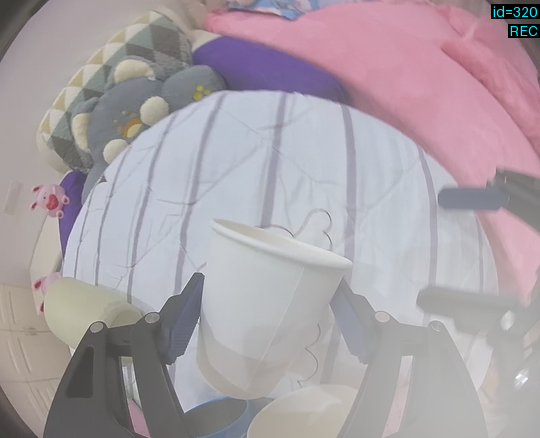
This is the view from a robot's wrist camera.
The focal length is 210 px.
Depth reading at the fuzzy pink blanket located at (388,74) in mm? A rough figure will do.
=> 308
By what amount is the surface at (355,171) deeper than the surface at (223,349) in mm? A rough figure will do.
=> 54
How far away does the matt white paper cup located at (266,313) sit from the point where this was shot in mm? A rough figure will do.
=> 77
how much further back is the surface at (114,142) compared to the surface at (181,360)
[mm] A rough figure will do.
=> 336
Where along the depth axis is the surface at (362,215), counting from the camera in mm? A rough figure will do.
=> 129
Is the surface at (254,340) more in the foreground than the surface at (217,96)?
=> yep
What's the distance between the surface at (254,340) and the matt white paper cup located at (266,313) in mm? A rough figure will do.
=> 15
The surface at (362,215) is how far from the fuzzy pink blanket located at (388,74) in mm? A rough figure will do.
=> 418
